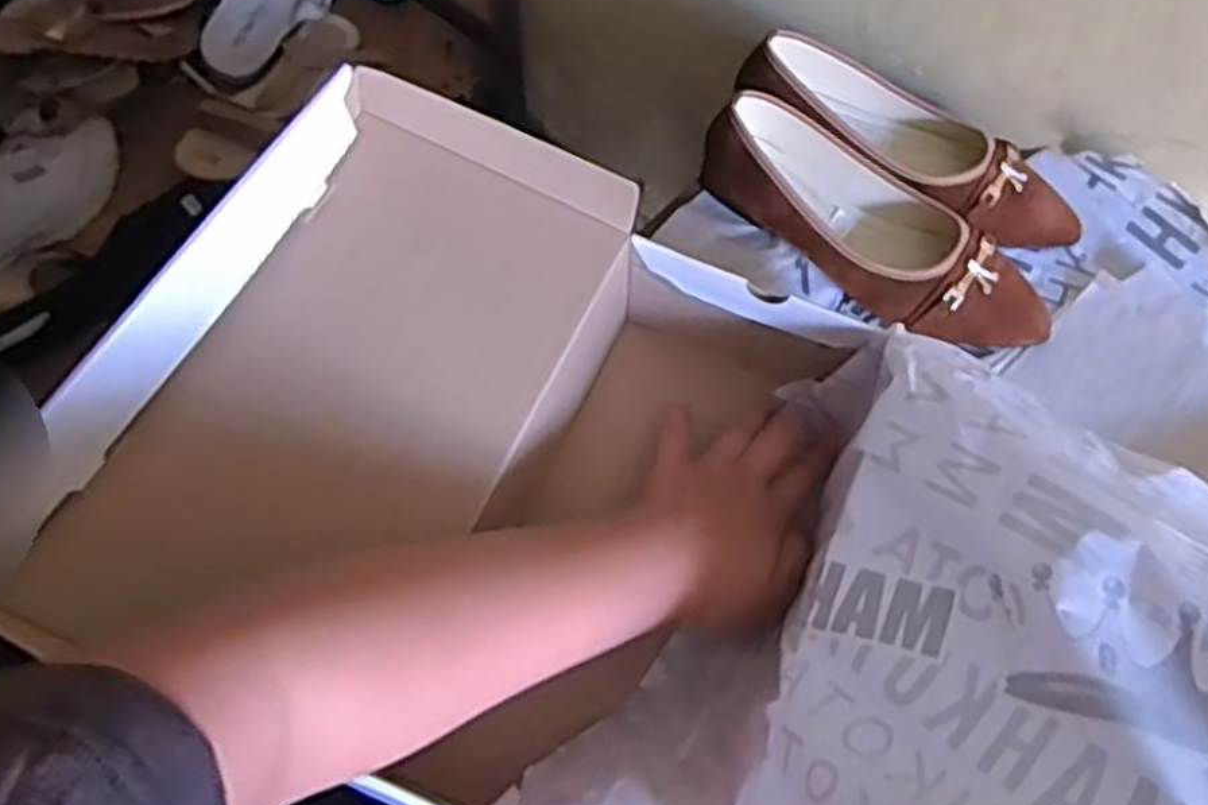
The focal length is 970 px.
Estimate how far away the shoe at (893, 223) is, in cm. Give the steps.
Opposite edges: (709, 127), (1036, 343)
Physical size across the line of sight ≈ 24.7 cm
Size in pixels = sqrt((1036 - 709)^2 + (343 - 127)^2) = 392 px
Depth = focal length * physical size / size in pixels = 970 * 24.7 / 392 = 61.1 cm
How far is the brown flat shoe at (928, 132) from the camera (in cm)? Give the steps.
Opposite edges: (758, 42), (1078, 238)
Physical size across the line of sight ≈ 25.1 cm
Size in pixels = sqrt((1078 - 758)^2 + (238 - 42)^2) = 375 px
Depth = focal length * physical size / size in pixels = 970 * 25.1 / 375 = 64.9 cm
